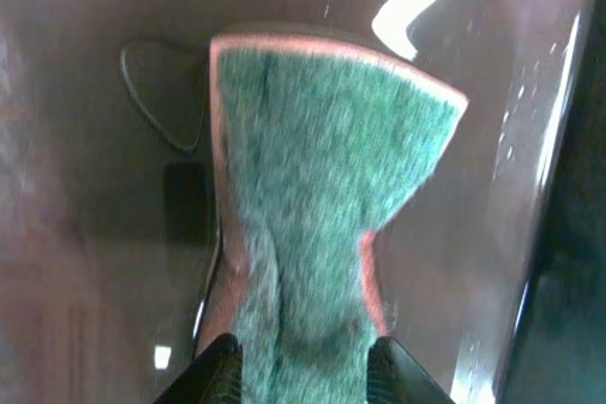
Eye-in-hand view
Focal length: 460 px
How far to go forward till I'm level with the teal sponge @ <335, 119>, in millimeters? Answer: 16 mm or so.
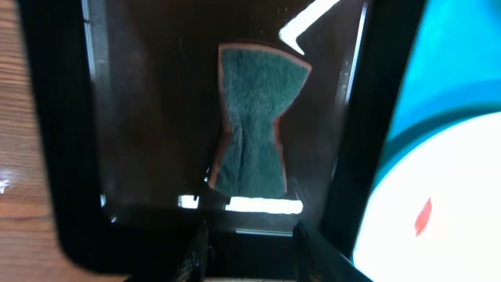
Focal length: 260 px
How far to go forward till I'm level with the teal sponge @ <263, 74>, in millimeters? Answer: 68 mm or so.
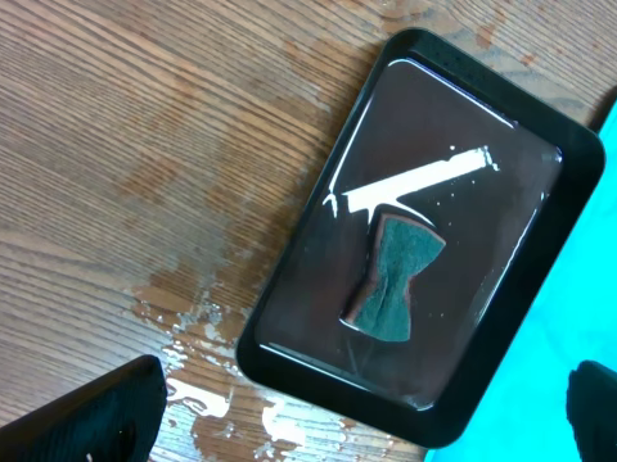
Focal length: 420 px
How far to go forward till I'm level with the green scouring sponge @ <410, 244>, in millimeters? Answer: 202 mm or so.
